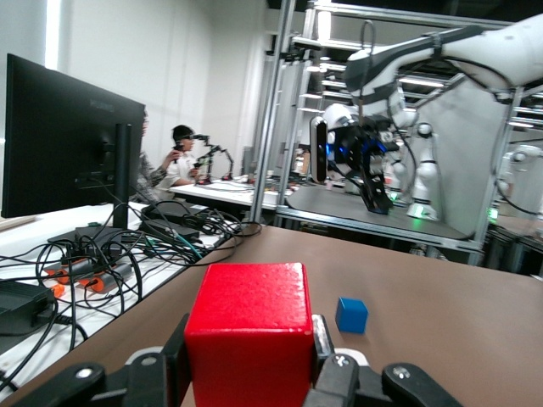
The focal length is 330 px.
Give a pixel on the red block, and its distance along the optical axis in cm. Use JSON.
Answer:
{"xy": [249, 326], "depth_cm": 12.3}

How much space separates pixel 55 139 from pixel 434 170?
99.32 inches

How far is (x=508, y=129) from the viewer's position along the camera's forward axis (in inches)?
74.05

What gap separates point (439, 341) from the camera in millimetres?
660

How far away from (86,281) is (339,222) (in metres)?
1.568

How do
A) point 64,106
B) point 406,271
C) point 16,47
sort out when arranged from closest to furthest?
point 64,106, point 406,271, point 16,47

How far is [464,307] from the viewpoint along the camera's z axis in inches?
33.92

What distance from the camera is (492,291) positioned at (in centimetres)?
102.9

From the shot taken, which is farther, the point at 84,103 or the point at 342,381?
the point at 84,103

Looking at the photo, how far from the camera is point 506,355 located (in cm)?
64.4

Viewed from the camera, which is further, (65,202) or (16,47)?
(16,47)

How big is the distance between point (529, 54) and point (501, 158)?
152.5 centimetres

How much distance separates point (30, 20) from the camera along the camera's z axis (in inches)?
87.54

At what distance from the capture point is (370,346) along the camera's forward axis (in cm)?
60.0

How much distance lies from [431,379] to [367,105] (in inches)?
27.56

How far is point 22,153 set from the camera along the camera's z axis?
2.139ft

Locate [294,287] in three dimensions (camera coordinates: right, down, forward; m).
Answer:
(0.009, 0.036, 0.145)

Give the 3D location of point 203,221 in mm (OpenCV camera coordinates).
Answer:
(-253, 52, 1171)
